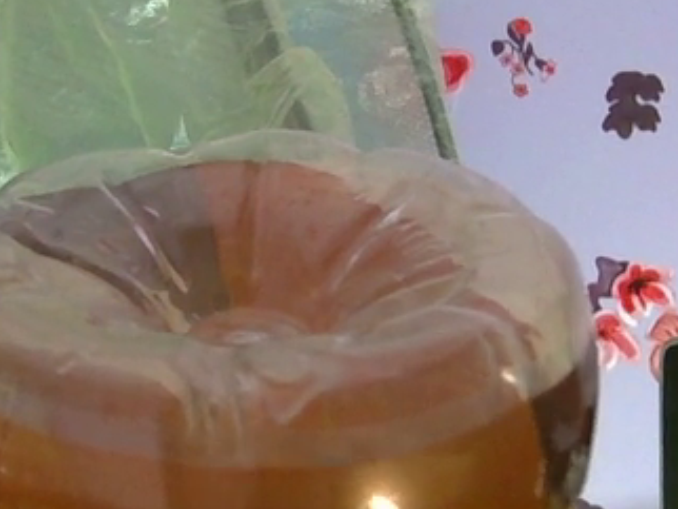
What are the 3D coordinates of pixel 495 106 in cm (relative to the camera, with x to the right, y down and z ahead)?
(13.5, -13.1, 74.9)

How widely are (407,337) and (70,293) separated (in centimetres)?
2.8

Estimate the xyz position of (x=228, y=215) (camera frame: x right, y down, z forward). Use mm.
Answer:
(-11, -4, 80)

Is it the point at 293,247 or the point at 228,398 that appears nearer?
the point at 228,398

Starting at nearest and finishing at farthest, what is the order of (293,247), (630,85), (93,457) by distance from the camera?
(93,457), (293,247), (630,85)

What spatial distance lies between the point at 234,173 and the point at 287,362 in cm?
3.1

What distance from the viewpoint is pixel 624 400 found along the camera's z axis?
688 millimetres

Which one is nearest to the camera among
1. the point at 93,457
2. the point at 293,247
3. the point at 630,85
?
the point at 93,457

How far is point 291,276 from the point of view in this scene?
0.251ft

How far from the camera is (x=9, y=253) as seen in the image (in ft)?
0.232

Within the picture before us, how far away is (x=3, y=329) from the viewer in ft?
0.192

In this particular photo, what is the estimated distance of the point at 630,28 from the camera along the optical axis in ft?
2.371

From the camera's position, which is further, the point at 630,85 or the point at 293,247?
the point at 630,85

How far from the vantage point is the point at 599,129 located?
720mm

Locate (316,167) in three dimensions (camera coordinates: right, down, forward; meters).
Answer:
(-0.002, -0.009, 0.082)

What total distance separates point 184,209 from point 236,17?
12.4 cm

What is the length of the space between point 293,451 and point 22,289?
0.094 ft

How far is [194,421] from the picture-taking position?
51 mm

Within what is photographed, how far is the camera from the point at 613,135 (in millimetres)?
716

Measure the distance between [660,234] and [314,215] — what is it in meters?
0.667

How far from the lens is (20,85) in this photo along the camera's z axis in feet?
0.677

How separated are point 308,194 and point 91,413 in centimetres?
3.5
